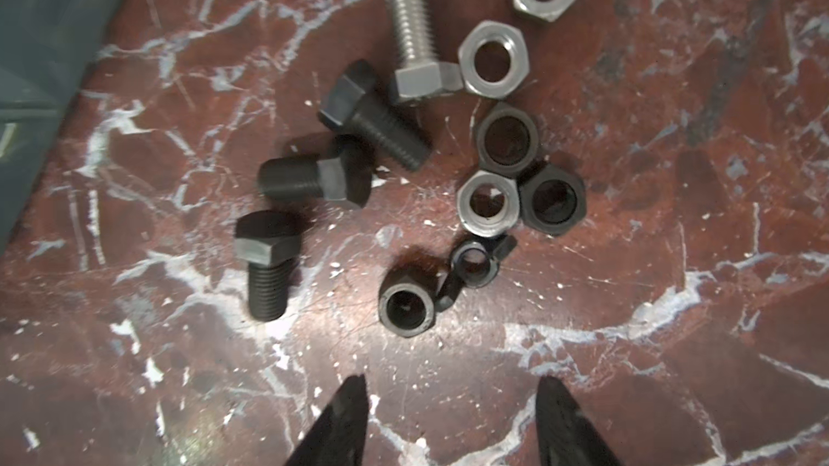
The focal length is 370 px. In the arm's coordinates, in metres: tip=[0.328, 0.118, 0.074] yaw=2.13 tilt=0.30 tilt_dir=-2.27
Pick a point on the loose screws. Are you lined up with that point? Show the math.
Loose screws: pixel (267, 268)
Where the gripper would land: (455, 290)
Gap right in the image ≈ -0.074 m
Gap up in the image ≈ 0.008 m
Image right, in the arm's axes = (cos(yaw), sin(yaw)) = (cos(2.13), sin(2.13)) = (-0.531, 0.848)
Image up, in the arm's axes = (-sin(yaw), cos(yaw)) = (-0.848, -0.531)
Move = gap right × image right + gap up × image up = -0.074 × (-0.531, 0.848) + 0.008 × (-0.848, -0.531) = (0.033, -0.067) m
New position = tip + move = (0.328, 0.118) + (0.033, -0.067) = (0.361, 0.051) m
Distance to move = √(0.033² + (-0.067)²) = 0.075 m
Lined up (within 0.02 m)? 0.075 ≥ 0.02, so no
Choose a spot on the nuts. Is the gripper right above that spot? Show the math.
Nuts: pixel (492, 57)
Where the gripper would land: (455, 290)
Gap right in the image ≈ 0.013 m
Gap up in the image ≈ 0.084 m
Image right, in the arm's axes = (cos(yaw), sin(yaw)) = (cos(2.13), sin(2.13)) = (-0.531, 0.848)
Image up, in the arm's axes = (-sin(yaw), cos(yaw)) = (-0.848, -0.531)
Move = gap right × image right + gap up × image up = 0.013 × (-0.531, 0.848) + 0.084 × (-0.848, -0.531) = (-0.078, -0.034) m
New position = tip + move = (0.328, 0.118) + (-0.078, -0.034) = (0.250, 0.084) m
Distance to move = √((-0.078)² + (-0.034)²) = 0.085 m
Lined up (within 0.02 m)? 0.085 ≥ 0.02, so no
